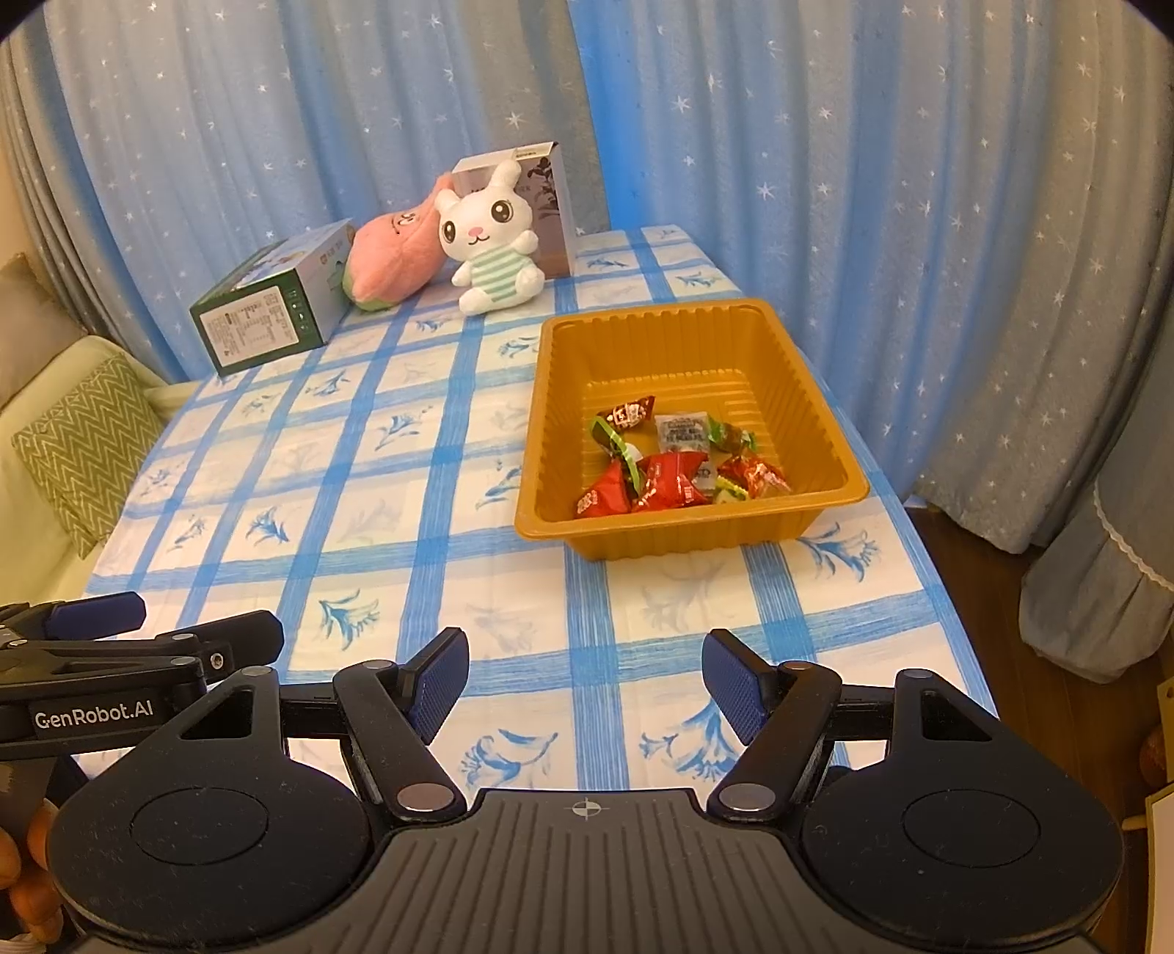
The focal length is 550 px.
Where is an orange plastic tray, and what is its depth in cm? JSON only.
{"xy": [558, 411], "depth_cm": 43.5}
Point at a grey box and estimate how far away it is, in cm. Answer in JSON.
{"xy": [544, 198], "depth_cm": 64.3}
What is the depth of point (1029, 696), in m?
0.902
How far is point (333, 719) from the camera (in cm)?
8.1
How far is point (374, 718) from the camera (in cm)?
7.5
